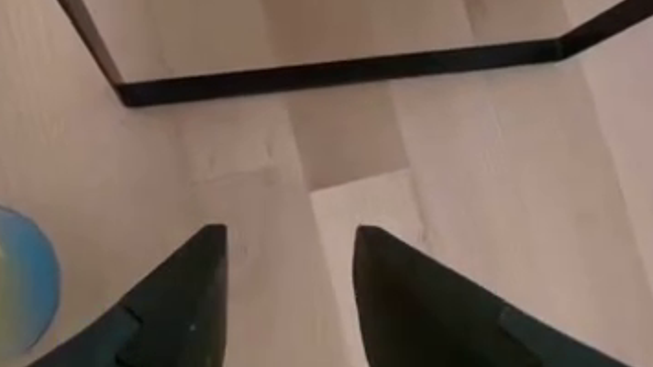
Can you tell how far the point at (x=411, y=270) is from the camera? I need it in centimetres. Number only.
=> 8.7
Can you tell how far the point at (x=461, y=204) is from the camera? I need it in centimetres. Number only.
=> 27.7
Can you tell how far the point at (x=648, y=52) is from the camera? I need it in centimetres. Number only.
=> 30.3
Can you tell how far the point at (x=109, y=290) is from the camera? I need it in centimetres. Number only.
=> 24.1
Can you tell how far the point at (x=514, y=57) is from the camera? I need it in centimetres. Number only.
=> 28.7
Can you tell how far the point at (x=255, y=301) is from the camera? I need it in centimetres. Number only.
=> 25.4
